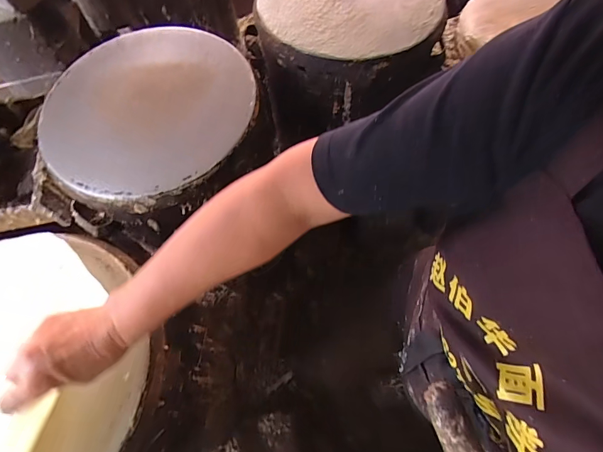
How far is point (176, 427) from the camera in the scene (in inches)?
22.23

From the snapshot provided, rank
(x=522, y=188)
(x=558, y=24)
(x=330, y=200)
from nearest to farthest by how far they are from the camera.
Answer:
1. (x=558, y=24)
2. (x=522, y=188)
3. (x=330, y=200)

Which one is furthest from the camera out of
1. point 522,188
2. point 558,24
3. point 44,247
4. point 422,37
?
point 422,37

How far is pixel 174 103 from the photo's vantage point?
63.5 centimetres

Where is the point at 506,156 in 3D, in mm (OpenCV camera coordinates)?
(127, -43, 220)

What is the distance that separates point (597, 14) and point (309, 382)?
122.4cm

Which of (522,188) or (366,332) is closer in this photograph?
(522,188)

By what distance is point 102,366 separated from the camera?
347 millimetres

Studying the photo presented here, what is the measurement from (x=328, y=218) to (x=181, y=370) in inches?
15.10

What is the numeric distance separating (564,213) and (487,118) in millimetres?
69

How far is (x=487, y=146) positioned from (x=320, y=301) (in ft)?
3.746

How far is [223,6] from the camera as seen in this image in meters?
1.196

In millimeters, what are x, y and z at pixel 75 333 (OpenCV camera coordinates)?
(-207, 97, 344)

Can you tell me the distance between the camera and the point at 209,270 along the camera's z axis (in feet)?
1.090

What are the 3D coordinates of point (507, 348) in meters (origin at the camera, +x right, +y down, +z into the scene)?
(0.159, 0.094, 0.286)

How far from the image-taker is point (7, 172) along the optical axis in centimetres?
85.5

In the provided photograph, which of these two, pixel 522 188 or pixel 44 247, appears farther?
pixel 44 247

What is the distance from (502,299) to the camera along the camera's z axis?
0.864 feet

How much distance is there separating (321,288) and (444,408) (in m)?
1.037

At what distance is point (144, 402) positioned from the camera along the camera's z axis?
457 mm

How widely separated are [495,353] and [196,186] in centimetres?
45.9

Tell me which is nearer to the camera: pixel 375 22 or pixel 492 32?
pixel 375 22

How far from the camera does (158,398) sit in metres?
0.477
